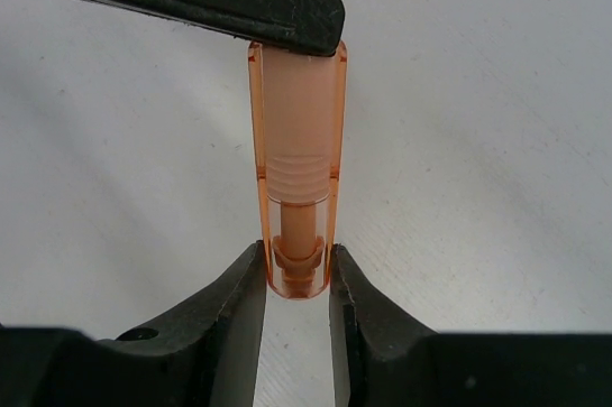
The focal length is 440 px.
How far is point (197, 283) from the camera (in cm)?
30.3
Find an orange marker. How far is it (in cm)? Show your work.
Position in the image: (298, 89)
Opposite edges: (257, 170), (338, 170)
Apparent size = 338 - 257 = 81 px
Actual size ≈ 2.4 cm
Depth = focal length * actual size / apparent size = 440 * 2.4 / 81 = 13.0 cm
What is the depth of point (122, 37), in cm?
34.0
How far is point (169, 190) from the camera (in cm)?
31.6
